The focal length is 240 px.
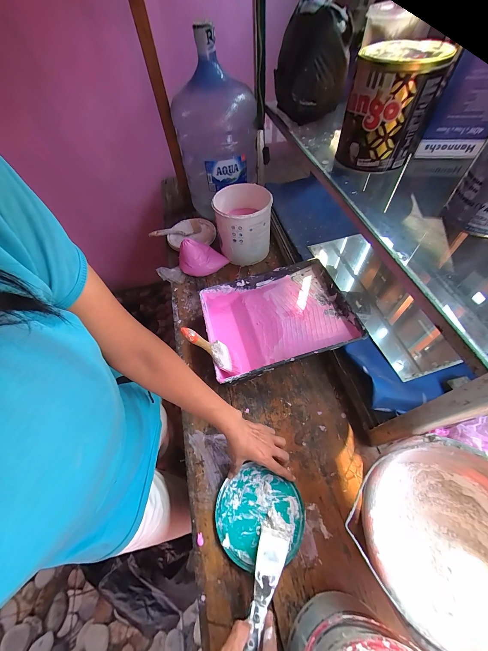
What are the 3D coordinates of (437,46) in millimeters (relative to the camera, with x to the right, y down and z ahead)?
(322, -465, 400)

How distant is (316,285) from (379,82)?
1.303ft

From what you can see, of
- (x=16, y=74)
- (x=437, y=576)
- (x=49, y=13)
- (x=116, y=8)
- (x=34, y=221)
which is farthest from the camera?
(x=16, y=74)

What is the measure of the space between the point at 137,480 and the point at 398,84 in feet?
2.626

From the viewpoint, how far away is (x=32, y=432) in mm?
179

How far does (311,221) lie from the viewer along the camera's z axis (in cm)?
89.7

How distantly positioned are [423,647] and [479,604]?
0.499ft

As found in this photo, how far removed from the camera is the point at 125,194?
4.128 feet

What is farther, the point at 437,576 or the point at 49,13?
the point at 49,13

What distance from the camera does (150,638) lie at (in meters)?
0.825

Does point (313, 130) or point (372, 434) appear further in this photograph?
point (313, 130)

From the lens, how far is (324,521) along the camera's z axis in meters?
0.441

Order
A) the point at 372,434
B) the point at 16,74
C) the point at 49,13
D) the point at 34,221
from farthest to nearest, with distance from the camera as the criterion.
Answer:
the point at 16,74
the point at 49,13
the point at 372,434
the point at 34,221

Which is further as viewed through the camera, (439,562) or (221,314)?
(221,314)

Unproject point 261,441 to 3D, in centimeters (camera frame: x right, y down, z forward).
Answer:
(3.3, 21.7, 44.9)

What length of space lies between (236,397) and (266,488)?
7.50 inches

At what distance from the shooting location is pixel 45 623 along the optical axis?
0.888 m

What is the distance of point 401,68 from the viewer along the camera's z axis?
14.32 inches

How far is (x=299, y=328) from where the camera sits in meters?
0.606

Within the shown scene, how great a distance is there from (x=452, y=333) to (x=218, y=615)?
54.8 centimetres

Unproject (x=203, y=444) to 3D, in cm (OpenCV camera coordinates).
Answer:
(-8.9, 26.0, 52.4)

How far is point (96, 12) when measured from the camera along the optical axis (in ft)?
2.172

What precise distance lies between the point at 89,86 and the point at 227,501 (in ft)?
4.604
